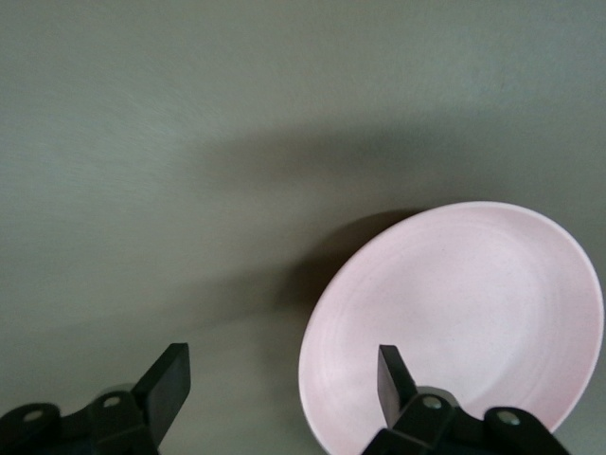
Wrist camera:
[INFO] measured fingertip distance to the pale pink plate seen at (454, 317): 13.7 centimetres
